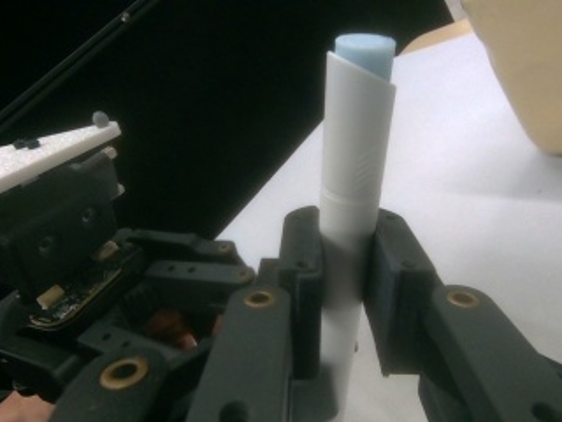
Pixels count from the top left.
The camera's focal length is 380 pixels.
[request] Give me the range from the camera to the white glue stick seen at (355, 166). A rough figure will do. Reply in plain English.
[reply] From the viewpoint of this photo, the white glue stick seen at (355, 166) is 8 cm away.
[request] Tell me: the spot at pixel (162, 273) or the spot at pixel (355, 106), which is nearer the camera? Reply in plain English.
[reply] Of the two, the spot at pixel (162, 273) and the spot at pixel (355, 106), the one nearest the camera is the spot at pixel (355, 106).
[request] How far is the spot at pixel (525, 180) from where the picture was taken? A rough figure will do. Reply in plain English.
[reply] In this image, the depth of the spot at pixel (525, 180) is roughly 22 cm.
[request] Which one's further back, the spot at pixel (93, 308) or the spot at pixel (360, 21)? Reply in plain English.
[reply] Between the spot at pixel (93, 308) and the spot at pixel (360, 21), the object deeper in the scene is the spot at pixel (360, 21).
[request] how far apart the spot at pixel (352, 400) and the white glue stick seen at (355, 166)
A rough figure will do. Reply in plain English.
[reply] From the spot at pixel (352, 400) to the white glue stick seen at (355, 166) it is 17 cm.
